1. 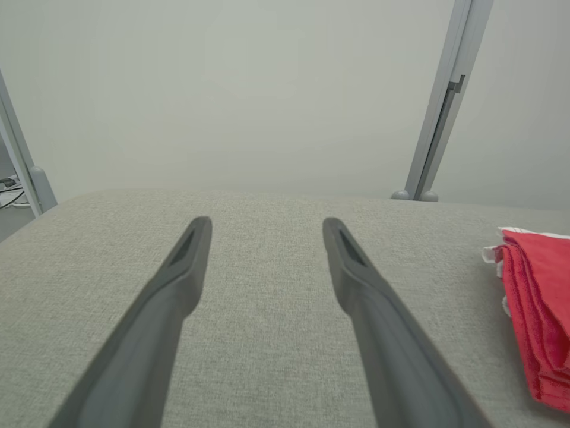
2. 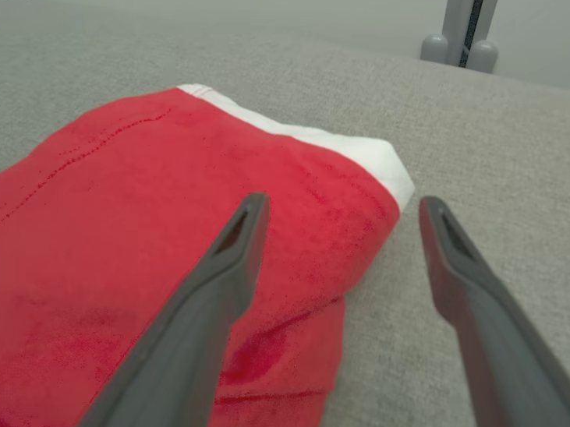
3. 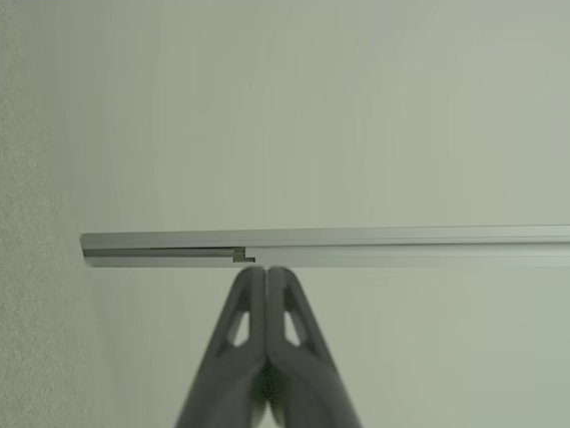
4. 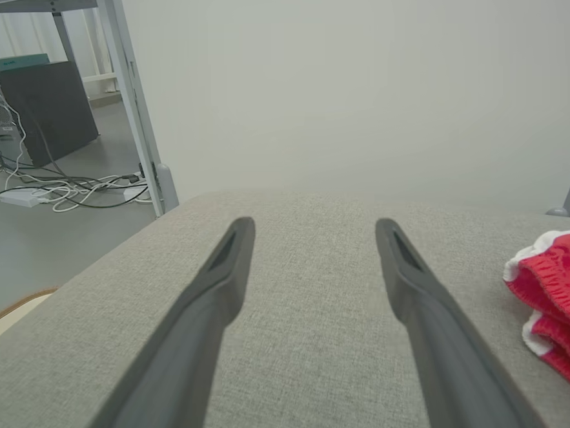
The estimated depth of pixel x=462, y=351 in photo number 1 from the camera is 8.4 inches.
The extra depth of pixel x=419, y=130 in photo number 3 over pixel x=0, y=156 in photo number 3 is 15.5 inches.
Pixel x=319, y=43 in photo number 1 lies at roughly 22.2 inches from the camera.
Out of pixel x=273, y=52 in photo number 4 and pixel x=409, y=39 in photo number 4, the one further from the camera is pixel x=273, y=52 in photo number 4.
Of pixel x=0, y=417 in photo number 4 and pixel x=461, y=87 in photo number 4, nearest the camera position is pixel x=0, y=417 in photo number 4.
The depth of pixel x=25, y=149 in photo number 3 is 12.7 inches.
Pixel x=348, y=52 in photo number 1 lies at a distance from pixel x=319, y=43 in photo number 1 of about 2.4 inches.
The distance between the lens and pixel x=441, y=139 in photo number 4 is 23.7 inches.
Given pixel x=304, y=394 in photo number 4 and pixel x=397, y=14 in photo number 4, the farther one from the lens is pixel x=397, y=14 in photo number 4.
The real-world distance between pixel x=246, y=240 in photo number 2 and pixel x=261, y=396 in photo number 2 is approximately 2.3 inches.
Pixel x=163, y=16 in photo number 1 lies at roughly 21.8 inches from the camera.
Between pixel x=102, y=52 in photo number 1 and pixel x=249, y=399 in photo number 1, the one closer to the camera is pixel x=249, y=399 in photo number 1.
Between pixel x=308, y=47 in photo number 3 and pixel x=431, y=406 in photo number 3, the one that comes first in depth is pixel x=308, y=47 in photo number 3.
